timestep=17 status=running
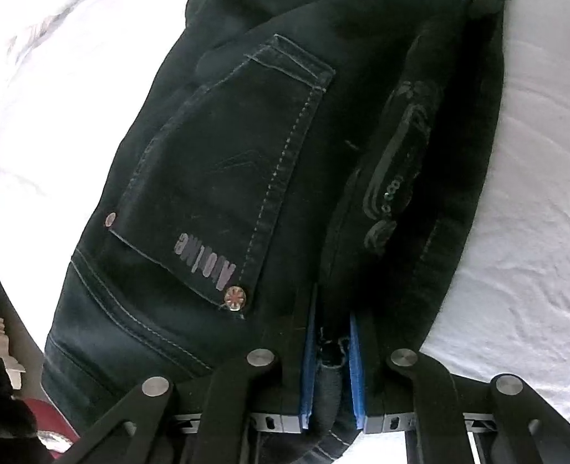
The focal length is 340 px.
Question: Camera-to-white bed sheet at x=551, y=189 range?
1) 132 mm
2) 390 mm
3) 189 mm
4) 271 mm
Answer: 1

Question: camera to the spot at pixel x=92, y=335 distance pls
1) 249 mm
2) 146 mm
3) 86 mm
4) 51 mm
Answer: 2

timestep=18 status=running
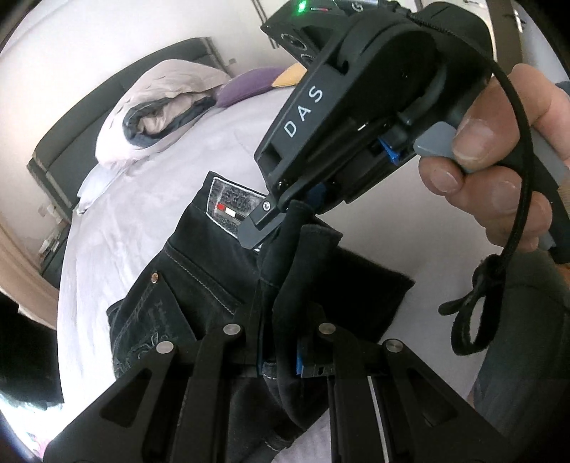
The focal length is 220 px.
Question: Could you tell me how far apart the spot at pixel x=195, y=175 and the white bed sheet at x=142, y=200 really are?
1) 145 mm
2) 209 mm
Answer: 2

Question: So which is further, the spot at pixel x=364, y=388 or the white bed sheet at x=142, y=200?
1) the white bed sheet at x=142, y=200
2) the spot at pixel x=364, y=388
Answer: 1

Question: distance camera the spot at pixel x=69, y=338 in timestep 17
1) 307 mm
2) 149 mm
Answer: 2

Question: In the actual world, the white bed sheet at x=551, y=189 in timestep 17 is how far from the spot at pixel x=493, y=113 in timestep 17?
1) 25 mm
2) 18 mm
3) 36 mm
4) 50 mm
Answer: 4

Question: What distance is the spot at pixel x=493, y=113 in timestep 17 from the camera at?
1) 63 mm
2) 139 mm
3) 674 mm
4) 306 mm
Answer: 2

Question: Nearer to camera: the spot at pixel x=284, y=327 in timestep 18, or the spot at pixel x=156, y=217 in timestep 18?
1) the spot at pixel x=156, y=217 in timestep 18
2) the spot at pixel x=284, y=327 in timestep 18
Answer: 2

